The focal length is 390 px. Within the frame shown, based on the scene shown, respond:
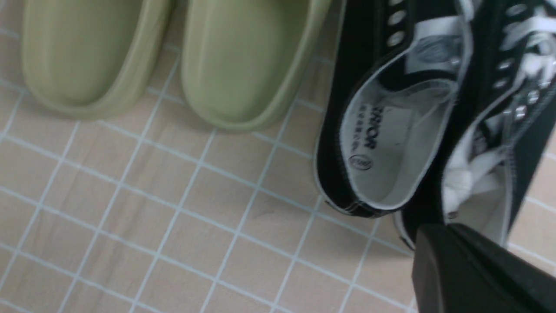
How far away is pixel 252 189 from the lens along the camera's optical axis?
12.14 inches

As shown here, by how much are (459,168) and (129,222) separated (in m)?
0.241

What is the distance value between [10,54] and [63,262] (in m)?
0.170

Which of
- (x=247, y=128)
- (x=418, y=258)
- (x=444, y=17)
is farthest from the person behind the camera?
(x=247, y=128)

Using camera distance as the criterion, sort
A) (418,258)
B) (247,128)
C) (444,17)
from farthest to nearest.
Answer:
(247,128)
(444,17)
(418,258)

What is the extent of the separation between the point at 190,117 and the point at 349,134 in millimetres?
129

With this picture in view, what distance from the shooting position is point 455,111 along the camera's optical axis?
251 millimetres

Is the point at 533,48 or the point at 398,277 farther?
the point at 398,277

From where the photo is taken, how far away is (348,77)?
0.886 feet

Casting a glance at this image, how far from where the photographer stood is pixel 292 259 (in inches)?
12.01

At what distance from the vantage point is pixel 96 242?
0.989ft

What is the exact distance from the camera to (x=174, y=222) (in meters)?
0.304

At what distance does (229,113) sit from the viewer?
29.4 cm

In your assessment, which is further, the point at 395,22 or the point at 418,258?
the point at 395,22

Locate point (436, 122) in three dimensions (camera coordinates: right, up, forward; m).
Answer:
(0.100, 0.024, 0.250)

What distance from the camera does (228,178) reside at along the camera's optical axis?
0.308m

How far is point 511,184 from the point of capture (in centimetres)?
26.6

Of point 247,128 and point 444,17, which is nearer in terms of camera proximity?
point 444,17

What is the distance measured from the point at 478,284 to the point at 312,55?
0.862ft

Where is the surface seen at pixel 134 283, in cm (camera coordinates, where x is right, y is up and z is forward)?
(-11.0, -9.4, 30.1)

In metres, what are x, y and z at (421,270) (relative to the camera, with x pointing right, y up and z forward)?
(0.041, -0.031, 0.113)

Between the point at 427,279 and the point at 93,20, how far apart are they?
11.85 inches

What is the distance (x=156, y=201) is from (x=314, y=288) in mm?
139
